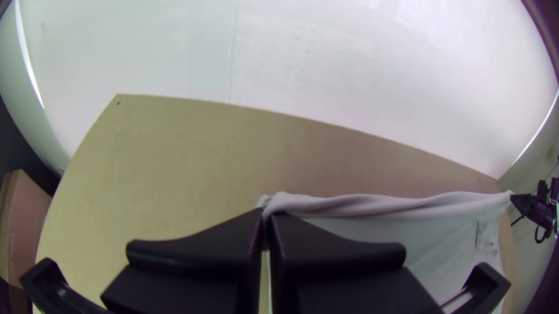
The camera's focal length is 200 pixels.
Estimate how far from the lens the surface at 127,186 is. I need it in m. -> Depth: 0.187 metres.
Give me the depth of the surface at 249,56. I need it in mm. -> The surface at 249,56 sits about 257 millimetres away.
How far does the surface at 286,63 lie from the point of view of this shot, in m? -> 0.262 metres from the camera.
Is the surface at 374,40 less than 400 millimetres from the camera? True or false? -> True
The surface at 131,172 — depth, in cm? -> Looks like 19.8 centimetres.
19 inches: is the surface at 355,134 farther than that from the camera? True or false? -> False
